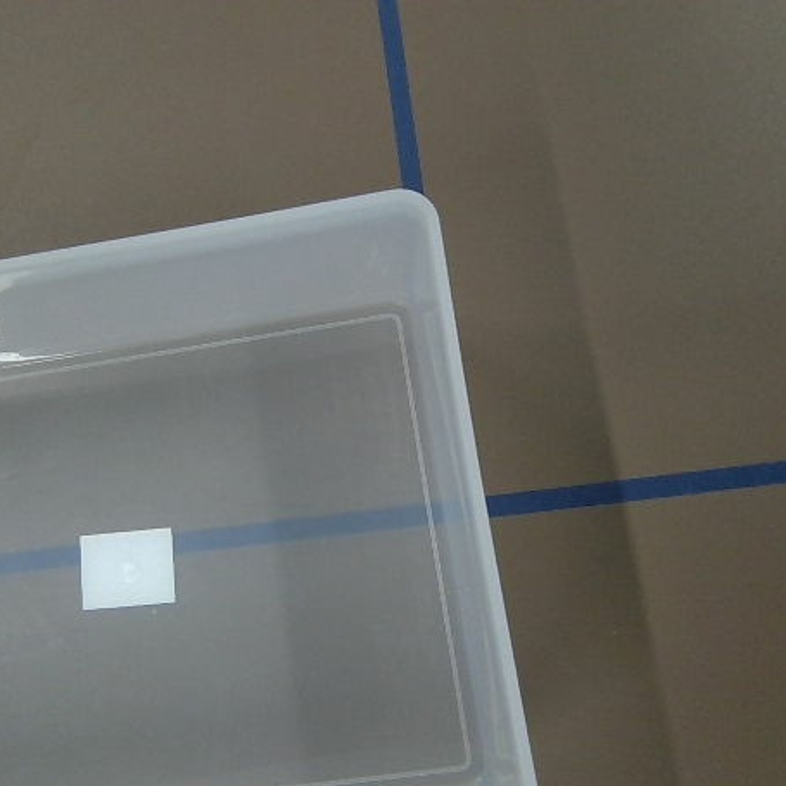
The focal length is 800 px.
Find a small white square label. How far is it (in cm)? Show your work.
Location: (125, 565)
Opposite edges: (81, 572), (172, 565)
Apparent size = √((172 − 81)² + (572 − 565)²) = 91 px
True size ≈ 4.5 cm
Distance from the camera = focal length × true size ÷ apparent size = 800 × 4.5 ÷ 91 = 39.6 cm
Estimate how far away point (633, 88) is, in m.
0.395
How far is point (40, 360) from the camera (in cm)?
40.2
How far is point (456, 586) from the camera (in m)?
0.360
